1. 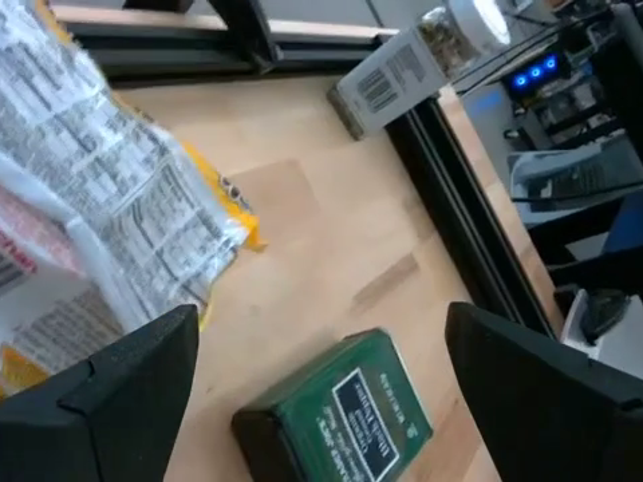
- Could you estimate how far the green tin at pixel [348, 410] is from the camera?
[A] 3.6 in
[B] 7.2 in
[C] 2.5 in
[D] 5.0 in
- [B] 7.2 in
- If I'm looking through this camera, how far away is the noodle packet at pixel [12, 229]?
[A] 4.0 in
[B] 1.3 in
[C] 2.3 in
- [A] 4.0 in
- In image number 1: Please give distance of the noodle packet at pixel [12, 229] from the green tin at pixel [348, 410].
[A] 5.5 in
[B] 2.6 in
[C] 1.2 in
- [A] 5.5 in
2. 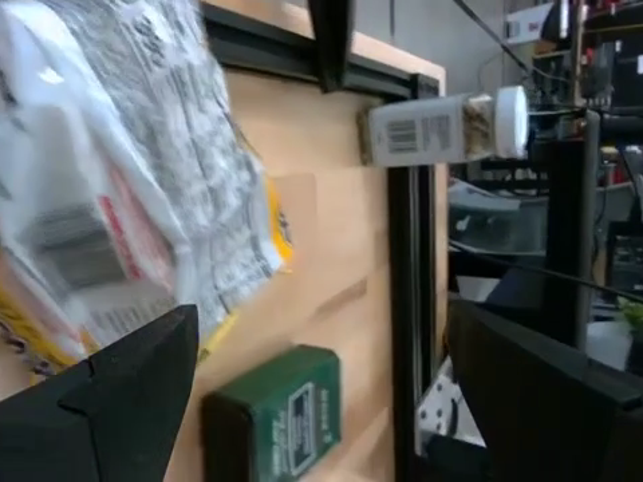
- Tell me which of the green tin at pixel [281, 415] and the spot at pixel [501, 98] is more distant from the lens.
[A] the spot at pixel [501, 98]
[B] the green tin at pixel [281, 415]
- [A] the spot at pixel [501, 98]
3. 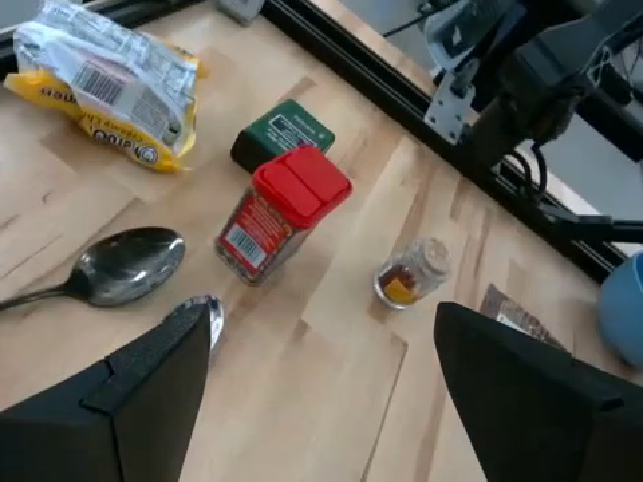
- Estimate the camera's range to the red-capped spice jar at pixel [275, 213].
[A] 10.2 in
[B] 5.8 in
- [A] 10.2 in
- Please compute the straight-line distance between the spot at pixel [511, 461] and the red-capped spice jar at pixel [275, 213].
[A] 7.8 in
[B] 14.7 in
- [A] 7.8 in
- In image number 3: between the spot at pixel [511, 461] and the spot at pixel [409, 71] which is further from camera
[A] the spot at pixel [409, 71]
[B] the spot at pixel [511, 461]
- [A] the spot at pixel [409, 71]
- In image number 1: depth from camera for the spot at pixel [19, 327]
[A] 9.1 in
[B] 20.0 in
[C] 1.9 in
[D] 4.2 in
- [D] 4.2 in
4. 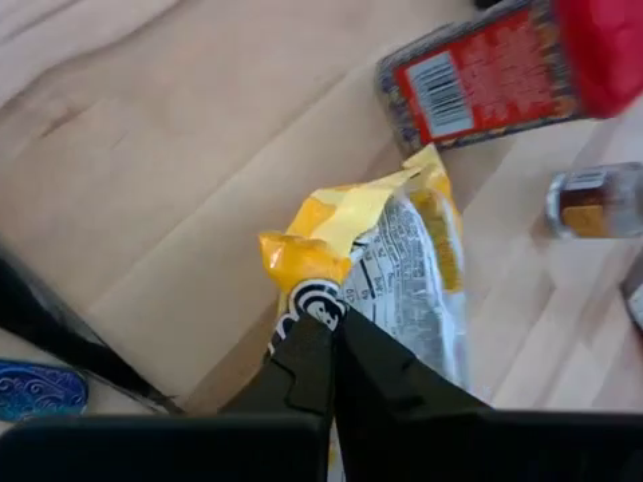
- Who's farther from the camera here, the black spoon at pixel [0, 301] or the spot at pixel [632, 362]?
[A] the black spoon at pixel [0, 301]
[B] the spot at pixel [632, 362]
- [B] the spot at pixel [632, 362]
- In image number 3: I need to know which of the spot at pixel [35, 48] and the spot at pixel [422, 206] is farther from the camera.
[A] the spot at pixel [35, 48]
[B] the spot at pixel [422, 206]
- [B] the spot at pixel [422, 206]
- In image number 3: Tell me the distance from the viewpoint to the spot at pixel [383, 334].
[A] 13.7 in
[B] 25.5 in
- [A] 13.7 in
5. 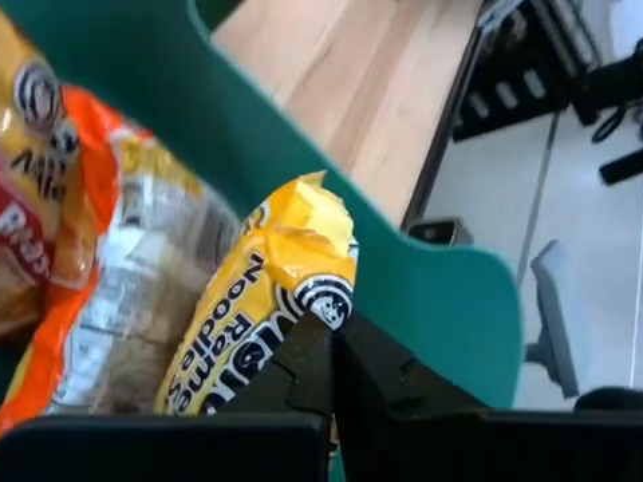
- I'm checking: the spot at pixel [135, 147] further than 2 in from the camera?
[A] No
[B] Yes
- [B] Yes
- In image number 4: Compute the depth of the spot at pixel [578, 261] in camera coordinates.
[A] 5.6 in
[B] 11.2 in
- [B] 11.2 in
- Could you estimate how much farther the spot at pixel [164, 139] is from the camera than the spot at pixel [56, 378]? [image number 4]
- 0.8 in.
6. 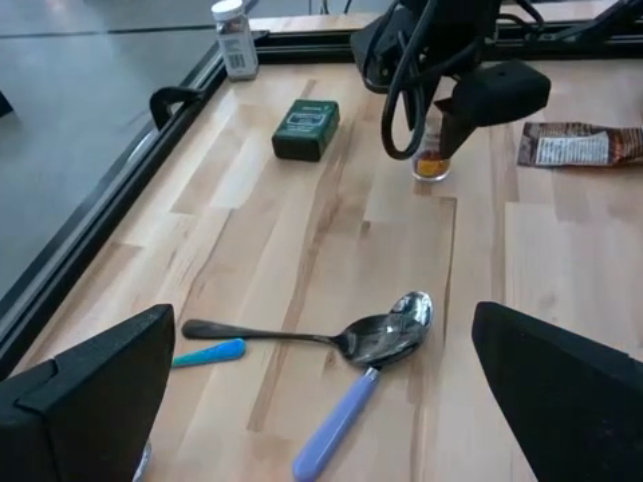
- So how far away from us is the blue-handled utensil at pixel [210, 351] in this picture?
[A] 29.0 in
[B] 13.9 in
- [B] 13.9 in
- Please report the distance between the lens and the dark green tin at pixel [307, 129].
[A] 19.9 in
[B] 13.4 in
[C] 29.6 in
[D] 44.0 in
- [A] 19.9 in
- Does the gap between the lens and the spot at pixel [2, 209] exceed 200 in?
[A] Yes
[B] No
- [B] No
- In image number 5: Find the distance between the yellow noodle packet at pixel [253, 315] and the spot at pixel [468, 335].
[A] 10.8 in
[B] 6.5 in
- [B] 6.5 in
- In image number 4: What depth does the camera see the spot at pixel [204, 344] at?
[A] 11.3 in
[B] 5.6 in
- [B] 5.6 in
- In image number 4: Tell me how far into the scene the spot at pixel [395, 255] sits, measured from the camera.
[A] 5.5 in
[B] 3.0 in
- [A] 5.5 in
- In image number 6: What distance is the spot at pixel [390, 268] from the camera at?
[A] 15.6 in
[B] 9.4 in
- [A] 15.6 in
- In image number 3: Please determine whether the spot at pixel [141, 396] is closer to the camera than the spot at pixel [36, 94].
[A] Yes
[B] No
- [A] Yes
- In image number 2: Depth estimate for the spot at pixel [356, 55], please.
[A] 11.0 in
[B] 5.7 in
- [A] 11.0 in
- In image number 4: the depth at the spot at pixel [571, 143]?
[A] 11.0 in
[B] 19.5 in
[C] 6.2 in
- [A] 11.0 in
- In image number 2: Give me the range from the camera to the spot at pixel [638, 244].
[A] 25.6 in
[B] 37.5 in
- [B] 37.5 in
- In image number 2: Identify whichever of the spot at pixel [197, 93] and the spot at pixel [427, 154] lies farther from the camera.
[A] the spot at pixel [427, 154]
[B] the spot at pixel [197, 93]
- [A] the spot at pixel [427, 154]
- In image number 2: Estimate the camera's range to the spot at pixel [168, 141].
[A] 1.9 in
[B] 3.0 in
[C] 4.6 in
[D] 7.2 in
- [C] 4.6 in
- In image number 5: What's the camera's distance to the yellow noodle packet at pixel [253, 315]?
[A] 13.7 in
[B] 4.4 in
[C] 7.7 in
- [B] 4.4 in
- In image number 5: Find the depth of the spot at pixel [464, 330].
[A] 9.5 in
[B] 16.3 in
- [A] 9.5 in
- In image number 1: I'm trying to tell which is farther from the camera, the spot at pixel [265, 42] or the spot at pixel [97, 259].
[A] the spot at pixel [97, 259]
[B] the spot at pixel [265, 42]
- [B] the spot at pixel [265, 42]
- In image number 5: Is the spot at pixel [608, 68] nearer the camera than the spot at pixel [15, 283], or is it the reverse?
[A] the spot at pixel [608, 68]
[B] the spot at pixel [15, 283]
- [B] the spot at pixel [15, 283]
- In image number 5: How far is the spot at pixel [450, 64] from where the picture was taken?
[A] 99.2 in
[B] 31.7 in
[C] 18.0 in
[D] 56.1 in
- [C] 18.0 in
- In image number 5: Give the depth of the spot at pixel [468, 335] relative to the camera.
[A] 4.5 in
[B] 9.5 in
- [B] 9.5 in
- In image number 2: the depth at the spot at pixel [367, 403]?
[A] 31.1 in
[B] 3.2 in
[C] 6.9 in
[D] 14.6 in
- [D] 14.6 in
